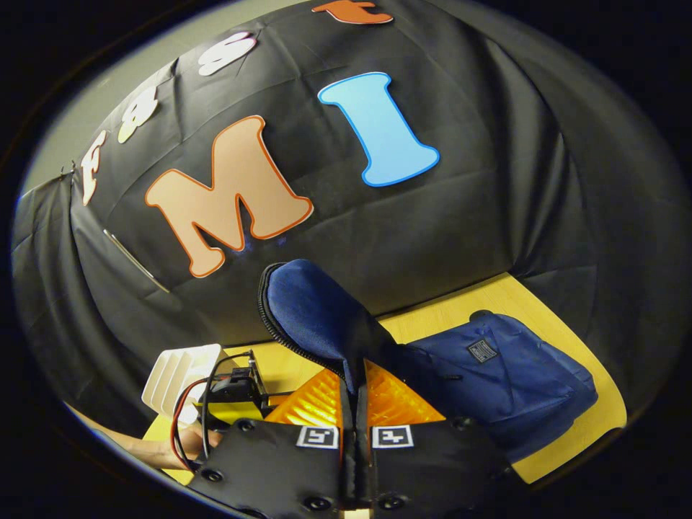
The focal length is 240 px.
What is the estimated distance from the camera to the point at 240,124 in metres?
0.369

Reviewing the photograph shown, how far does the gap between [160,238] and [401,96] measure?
0.704 m

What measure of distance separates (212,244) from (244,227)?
10.7 cm

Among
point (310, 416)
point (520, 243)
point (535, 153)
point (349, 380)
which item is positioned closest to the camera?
point (310, 416)

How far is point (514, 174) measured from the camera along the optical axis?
0.375m

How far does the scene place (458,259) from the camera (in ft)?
1.591

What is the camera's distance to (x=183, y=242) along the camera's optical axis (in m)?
0.486

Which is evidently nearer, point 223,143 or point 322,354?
point 322,354

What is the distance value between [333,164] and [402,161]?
0.434ft

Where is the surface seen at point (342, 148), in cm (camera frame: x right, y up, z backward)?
(-0.8, 24.0, -39.3)

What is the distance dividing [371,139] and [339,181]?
0.372 ft

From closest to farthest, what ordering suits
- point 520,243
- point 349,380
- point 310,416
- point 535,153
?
point 310,416, point 349,380, point 535,153, point 520,243

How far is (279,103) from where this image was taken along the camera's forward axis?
35.6cm

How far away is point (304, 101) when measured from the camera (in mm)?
354

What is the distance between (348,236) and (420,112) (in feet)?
1.089

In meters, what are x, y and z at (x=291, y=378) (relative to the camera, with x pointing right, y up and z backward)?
(-0.142, -0.340, -0.505)

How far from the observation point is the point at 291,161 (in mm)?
406

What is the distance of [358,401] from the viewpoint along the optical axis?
92 millimetres

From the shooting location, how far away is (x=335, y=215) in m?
0.454

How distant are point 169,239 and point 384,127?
60.1cm

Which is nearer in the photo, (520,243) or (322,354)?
(322,354)

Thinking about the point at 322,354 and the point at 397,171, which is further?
the point at 397,171

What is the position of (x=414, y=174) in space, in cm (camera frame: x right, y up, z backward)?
(13.1, 18.7, -40.5)
